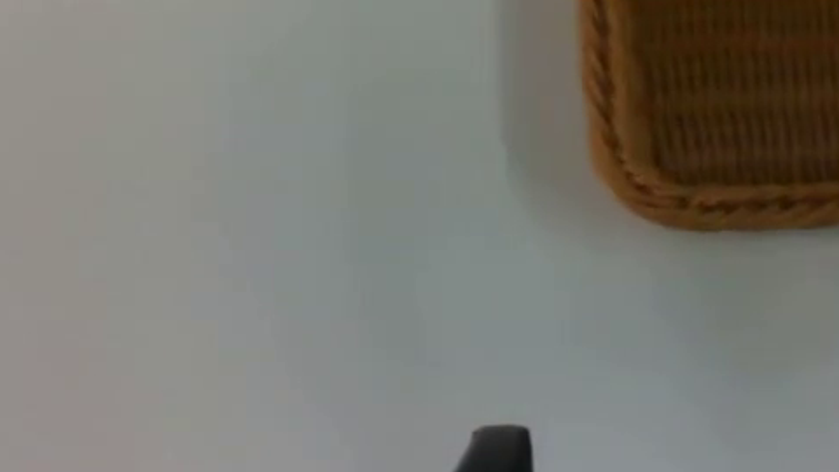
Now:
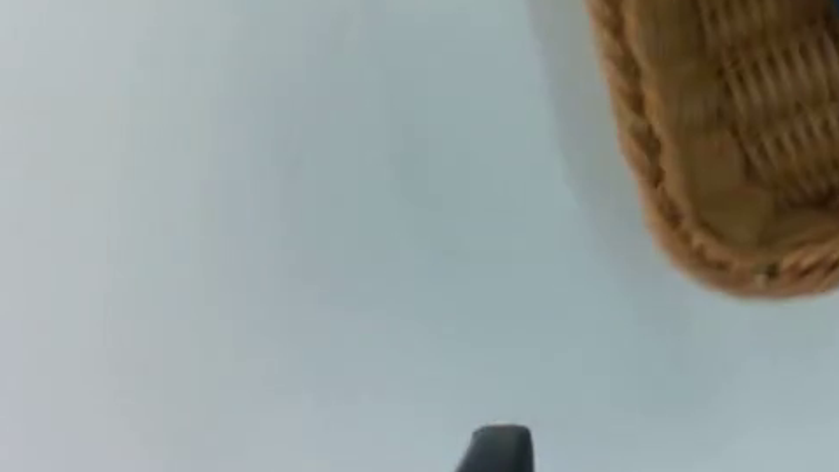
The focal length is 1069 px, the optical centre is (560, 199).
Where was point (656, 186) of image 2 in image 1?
[604, 117]
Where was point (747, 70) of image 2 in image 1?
[669, 78]
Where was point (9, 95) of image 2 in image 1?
out of view
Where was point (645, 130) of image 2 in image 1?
[604, 76]
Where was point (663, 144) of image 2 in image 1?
[616, 88]
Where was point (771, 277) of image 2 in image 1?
[683, 207]
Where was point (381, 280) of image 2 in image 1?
[318, 174]
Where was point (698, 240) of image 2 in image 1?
[628, 167]
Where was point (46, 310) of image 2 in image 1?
out of view
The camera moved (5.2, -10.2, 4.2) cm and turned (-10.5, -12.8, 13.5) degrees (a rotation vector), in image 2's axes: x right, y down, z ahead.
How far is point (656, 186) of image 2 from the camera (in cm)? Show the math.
In image 1: (604, 117)
Lens distortion: small
With the camera's turn undone = (604, 117) rotated by (10.5, 12.8, -13.5) degrees = (807, -128)
Parallax in y = -128 − 186 = -314 px
Pixels from centre = -128 − 199 = -327 px
Depth = (focal length × move down − pixels from centre × move ahead) / parallax = (1069 × (-10.2) − (-327) × 4.2) / (-314) = (-10903.8 − (-1373.4)) / (-314) = -9530.4 / (-314) = 30.4 cm
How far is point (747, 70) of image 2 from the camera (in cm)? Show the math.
In image 1: (669, 78)
Lens distortion: small
With the camera's turn undone = (669, 78) rotated by (10.5, 12.8, -13.5) degrees = (869, -191)
Parallax in y = -191 − 70 = -261 px
Pixels from centre = -191 − 199 = -390 px
Depth = (focal length × move down − pixels from centre × move ahead) / parallax = (1069 × (-10.2) − (-390) × 4.2) / (-261) = (-10903.8 − (-1638)) / (-261) = -9265.8 / (-261) = 35.5 cm
